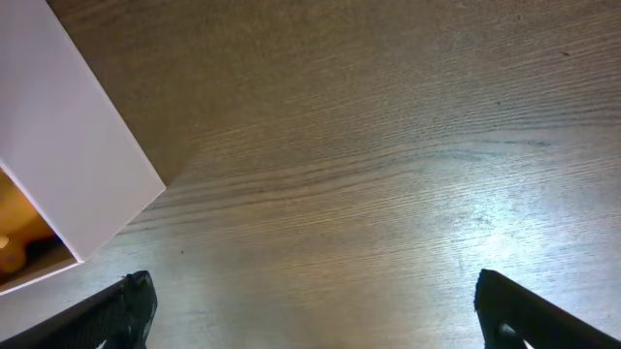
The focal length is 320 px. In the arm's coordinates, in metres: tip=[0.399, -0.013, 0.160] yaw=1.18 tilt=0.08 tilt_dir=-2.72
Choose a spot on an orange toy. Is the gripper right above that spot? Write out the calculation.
Orange toy: pixel (24, 228)
Spot straight below the gripper: (322, 140)
Offset right in the image ~ -0.226 m
Offset up in the image ~ -0.062 m
Image right, in the arm's axes = (cos(yaw), sin(yaw)) = (cos(1.18), sin(1.18)) = (0.381, 0.925)
Image up, in the arm's axes = (-sin(yaw), cos(yaw)) = (-0.925, 0.381)
Move = offset right * image right + offset up * image up = -0.226 * (0.381, 0.925) + (-0.062) * (-0.925, 0.381) = (-0.029, -0.233) m
Target = tip + move = (0.399, -0.013) + (-0.029, -0.233) = (0.370, -0.246) m
Distance to move = sqrt((-0.029)**2 + (-0.233)**2) = 0.235 m
Lined up (within 0.02 m)? 0.235 >= 0.02, so no
